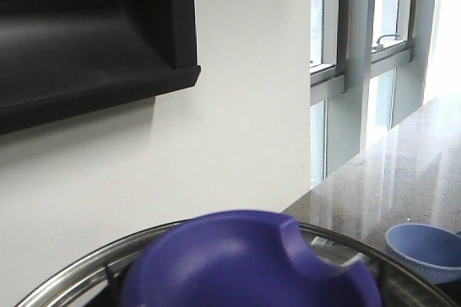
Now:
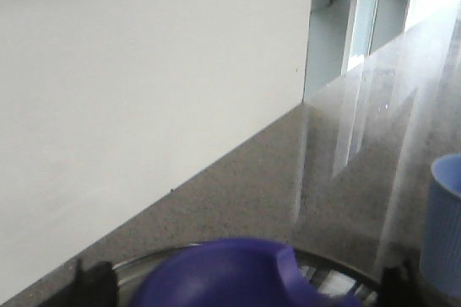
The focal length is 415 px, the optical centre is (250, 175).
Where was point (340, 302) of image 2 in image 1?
on the gripper
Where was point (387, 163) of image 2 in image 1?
[377, 247]
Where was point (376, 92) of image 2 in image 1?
[376, 178]
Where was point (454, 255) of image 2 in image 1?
out of view
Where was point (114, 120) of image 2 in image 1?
hidden
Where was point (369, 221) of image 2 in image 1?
hidden
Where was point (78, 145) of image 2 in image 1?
hidden
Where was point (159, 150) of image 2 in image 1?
hidden
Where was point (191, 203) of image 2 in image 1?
hidden
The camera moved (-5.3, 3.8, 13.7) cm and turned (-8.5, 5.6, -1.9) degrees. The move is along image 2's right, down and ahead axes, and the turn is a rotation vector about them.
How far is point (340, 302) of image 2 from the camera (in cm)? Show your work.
Match in image 1: it moves with the camera, so can't triangulate
Depth ≈ 10.0 cm
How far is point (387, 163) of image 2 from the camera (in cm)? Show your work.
Match in image 1: (377, 247)
Lens distortion: small
With the camera's turn undone = (377, 247) rotated by (8.5, -5.6, 1.9) degrees = (331, 187)
Disparity in x = 331 - 387 = -56 px
Pixels from centre = 331 - 250 = 81 px
Depth = (focal length * move right - pixels from centre * move ahead) / disparity = (415 * (-5.3) - 81 * 13.7) / (-56) = (-2199.5 - 1109.7) / (-56) = -3309.2 / (-56) = 59.1 cm
